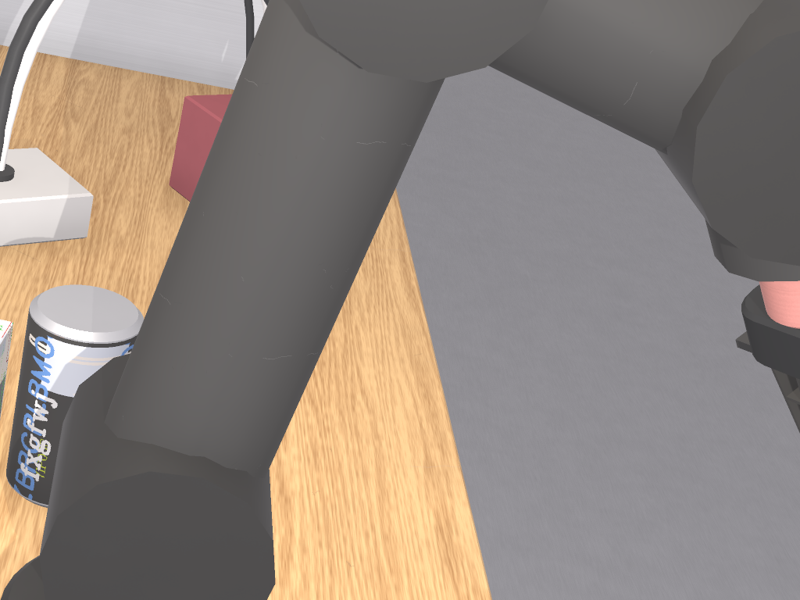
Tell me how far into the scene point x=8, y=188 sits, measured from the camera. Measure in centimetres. 119.1
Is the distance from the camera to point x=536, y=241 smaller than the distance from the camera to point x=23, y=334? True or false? false
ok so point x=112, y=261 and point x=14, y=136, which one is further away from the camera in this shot point x=14, y=136
